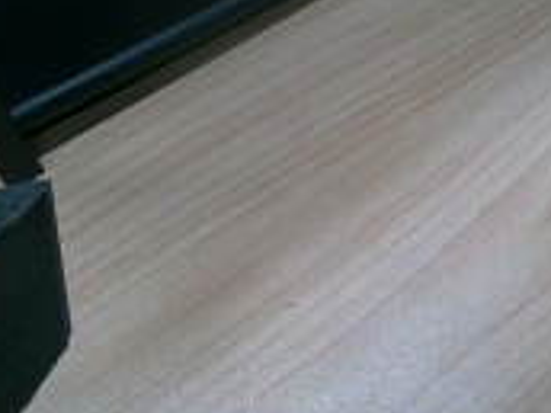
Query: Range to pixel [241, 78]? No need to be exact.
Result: 21 cm
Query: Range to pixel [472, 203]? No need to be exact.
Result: 16 cm
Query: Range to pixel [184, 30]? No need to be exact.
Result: 22 cm
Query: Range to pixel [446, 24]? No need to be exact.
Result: 22 cm
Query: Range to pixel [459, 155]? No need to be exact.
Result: 18 cm
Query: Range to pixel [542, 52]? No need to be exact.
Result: 20 cm
